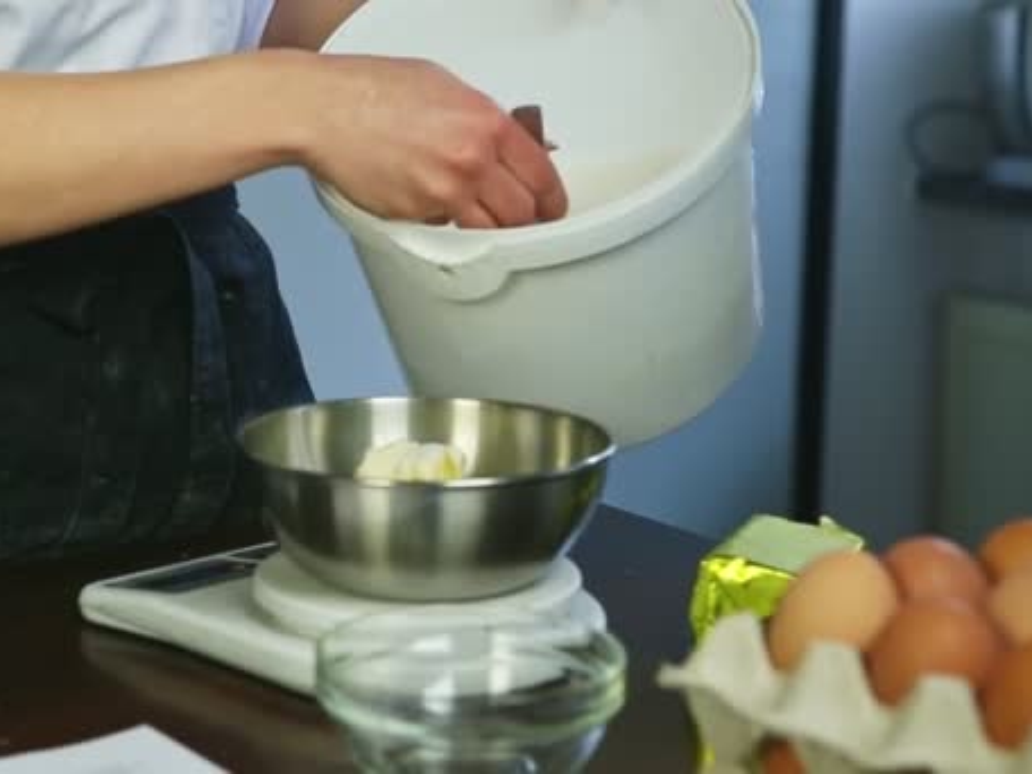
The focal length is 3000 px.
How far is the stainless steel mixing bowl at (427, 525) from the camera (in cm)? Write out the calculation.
Opposite edges: (241, 448), (615, 448)
True size ~ 17.5 cm
Apparent size = 615 - 241 = 374 px
Distance = focal length * true size / apparent size = 3000 * 17.5 / 374 = 140.4 cm
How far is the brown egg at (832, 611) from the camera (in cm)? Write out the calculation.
Opposite edges: (766, 635), (898, 596)
True size ~ 5.2 cm
Apparent size = sqrt((898 - 766)**2 + (635 - 596)**2) = 138 px
Distance = focal length * true size / apparent size = 3000 * 5.2 / 138 = 113.0 cm
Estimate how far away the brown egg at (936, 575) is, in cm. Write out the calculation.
Opposite edges: (885, 564), (984, 573)
True size ~ 3.8 cm
Apparent size = sqrt((984 - 885)**2 + (573 - 564)**2) = 99 px
Distance = focal length * true size / apparent size = 3000 * 3.8 / 99 = 115.2 cm
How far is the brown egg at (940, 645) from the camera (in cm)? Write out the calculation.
Opposite edges: (865, 652), (999, 652)
True size ~ 4.9 cm
Apparent size = 999 - 865 = 134 px
Distance = focal length * true size / apparent size = 3000 * 4.9 / 134 = 109.7 cm
